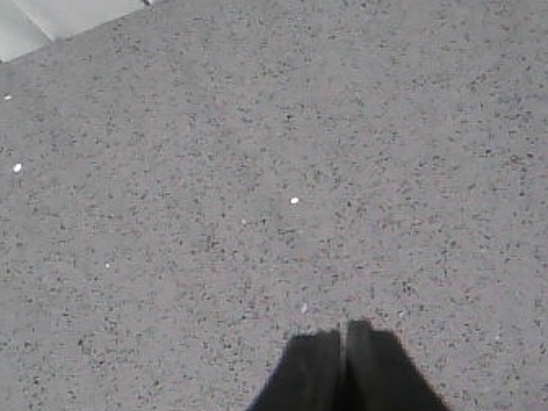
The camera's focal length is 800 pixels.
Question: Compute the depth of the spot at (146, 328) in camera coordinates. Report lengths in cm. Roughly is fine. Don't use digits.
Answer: forty-nine centimetres

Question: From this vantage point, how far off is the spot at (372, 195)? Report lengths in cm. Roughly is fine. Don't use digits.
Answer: forty-seven centimetres

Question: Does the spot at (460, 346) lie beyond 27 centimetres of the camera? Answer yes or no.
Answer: yes

